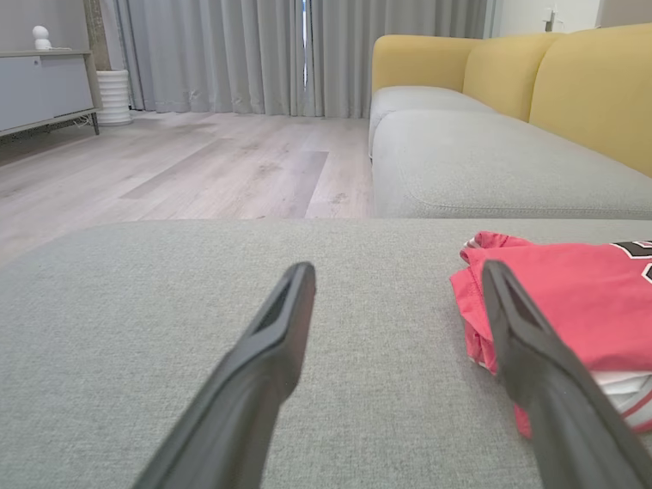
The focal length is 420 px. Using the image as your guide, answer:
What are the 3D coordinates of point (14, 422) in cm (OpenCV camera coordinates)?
(-16.2, 9.3, 24.1)

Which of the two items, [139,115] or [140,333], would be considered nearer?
[140,333]

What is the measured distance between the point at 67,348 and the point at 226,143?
2480 millimetres

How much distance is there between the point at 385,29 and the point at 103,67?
2.085 m

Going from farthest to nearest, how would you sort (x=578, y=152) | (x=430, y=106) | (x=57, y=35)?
(x=57, y=35)
(x=430, y=106)
(x=578, y=152)

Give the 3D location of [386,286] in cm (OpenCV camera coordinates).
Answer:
(4.8, 3.4, 33.1)

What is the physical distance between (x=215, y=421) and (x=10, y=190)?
2146mm

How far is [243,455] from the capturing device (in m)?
0.067

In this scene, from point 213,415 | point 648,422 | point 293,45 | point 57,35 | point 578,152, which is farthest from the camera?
point 293,45

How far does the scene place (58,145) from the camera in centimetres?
257.1

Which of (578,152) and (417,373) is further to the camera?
(578,152)

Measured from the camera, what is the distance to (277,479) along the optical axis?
19.8cm

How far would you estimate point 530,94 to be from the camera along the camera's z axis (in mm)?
1580

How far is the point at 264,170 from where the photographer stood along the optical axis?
2.093 metres

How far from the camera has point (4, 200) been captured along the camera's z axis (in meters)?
1.726

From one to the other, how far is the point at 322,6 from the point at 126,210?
8.482ft

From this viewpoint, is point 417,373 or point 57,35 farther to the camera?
point 57,35

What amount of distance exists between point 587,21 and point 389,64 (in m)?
1.273

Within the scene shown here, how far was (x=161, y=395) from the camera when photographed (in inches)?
9.74

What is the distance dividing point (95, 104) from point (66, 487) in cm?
309.4

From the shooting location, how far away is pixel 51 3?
279.1cm

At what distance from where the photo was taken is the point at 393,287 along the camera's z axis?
1.076 ft

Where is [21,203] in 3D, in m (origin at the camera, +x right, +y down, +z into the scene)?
(-1.102, -0.151, 1.691)
